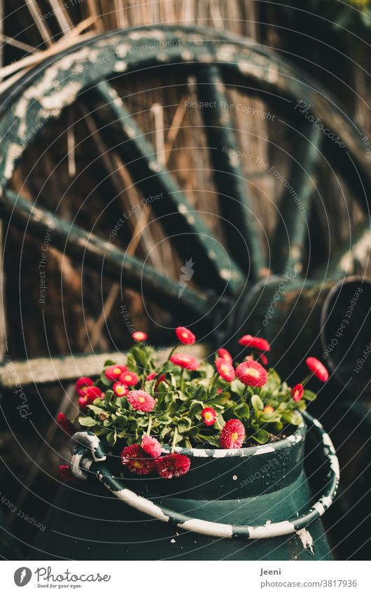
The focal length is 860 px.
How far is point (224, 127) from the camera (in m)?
1.24
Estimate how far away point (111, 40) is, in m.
1.08
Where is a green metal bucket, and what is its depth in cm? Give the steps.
Position in the image: (195, 506)
Opposite edges: (46, 521), (334, 495)
Size in the image = √((334 − 46)² + (521 − 495)²) = 289 px
Physical size ≈ 26.0 cm
Distance = focal length × physical size ÷ size in the image = 860 × 26.0 ÷ 289 = 77.4 cm
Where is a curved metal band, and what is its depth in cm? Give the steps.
Position in the image: (201, 523)
Opposite edges: (73, 471), (329, 504)
Size in the image = √((329 − 73)² + (504 − 471)²) = 258 px
Physical size ≈ 23.0 cm
Distance = focal length × physical size ÷ size in the image = 860 × 23.0 ÷ 258 = 76.7 cm
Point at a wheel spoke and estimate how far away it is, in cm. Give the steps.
Position in the image: (229, 174)
Opposite edges: (206, 67), (254, 279)
Size in the image = √((254 − 206)² + (279 − 67)²) = 217 px
Physical size ≈ 31.5 cm
Distance = focal length × physical size ÷ size in the image = 860 × 31.5 ÷ 217 = 124.8 cm
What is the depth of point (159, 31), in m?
1.14
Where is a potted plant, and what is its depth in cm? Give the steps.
Position in the image: (202, 446)
Opposite edges: (78, 400), (332, 495)
Size in the image = √((332 − 78)² + (495 − 400)²) = 271 px
Physical size ≈ 25.0 cm
Distance = focal length × physical size ÷ size in the image = 860 × 25.0 ÷ 271 = 79.3 cm
